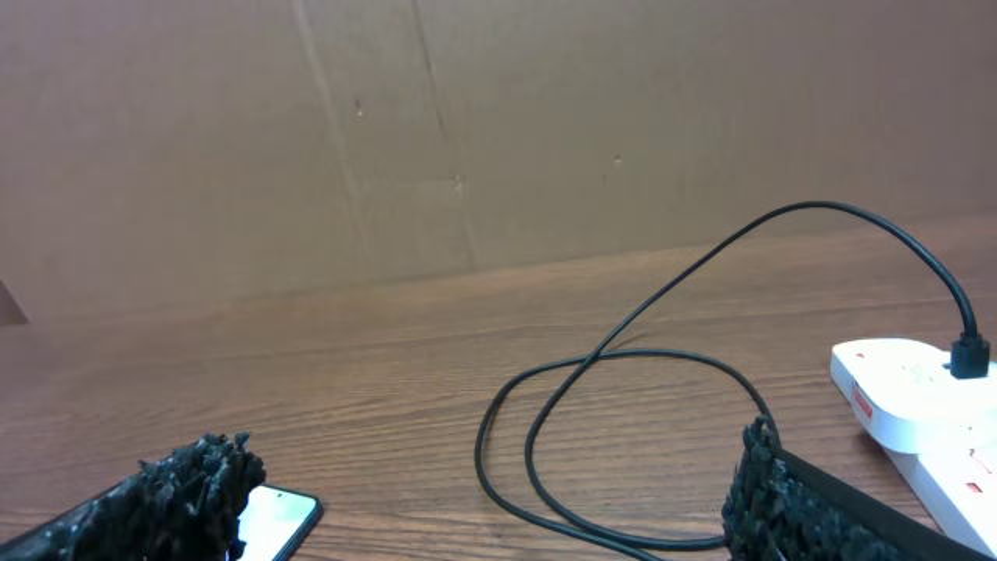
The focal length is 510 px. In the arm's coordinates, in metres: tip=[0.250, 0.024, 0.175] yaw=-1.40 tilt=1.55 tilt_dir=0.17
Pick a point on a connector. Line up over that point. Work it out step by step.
Connector: at (971, 349)
Going straight down, the gripper lands: below the image
Offset right in the image: about 0.217 m
Offset up in the image: about 0.138 m
Image right, in the arm's axes = (cos(yaw), sin(yaw)) = (cos(-1.40), sin(-1.40)) = (0.170, -0.985)
Image up, in the arm's axes = (-sin(yaw), cos(yaw)) = (0.985, 0.170)
Move = offset right * image right + offset up * image up = 0.217 * (0.170, -0.985) + 0.138 * (0.985, 0.170) = (0.173, -0.190) m
Target = tip + move = (0.250, 0.024) + (0.173, -0.190) = (0.423, -0.166) m
Length of the move = sqrt(0.173^2 + (-0.190)^2) = 0.257 m
Lined up to begin with (within 0.02 m)? 0.257 >= 0.02, so no
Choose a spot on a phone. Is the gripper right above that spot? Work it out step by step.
Phone: at (278, 519)
Going straight down, the gripper lands: below the image
Offset right in the image: about -0.183 m
Offset up in the image: about 0.161 m
Image right, in the arm's axes = (cos(yaw), sin(yaw)) = (cos(-1.40), sin(-1.40)) = (0.170, -0.985)
Image up, in the arm's axes = (-sin(yaw), cos(yaw)) = (0.985, 0.170)
Move = offset right * image right + offset up * image up = -0.183 * (0.170, -0.985) + 0.161 * (0.985, 0.170) = (0.127, 0.208) m
Target = tip + move = (0.250, 0.024) + (0.127, 0.208) = (0.377, 0.232) m
Length of the move = sqrt(0.127^2 + 0.208^2) = 0.244 m
Lined up (within 0.02 m)? 0.244 >= 0.02, so no
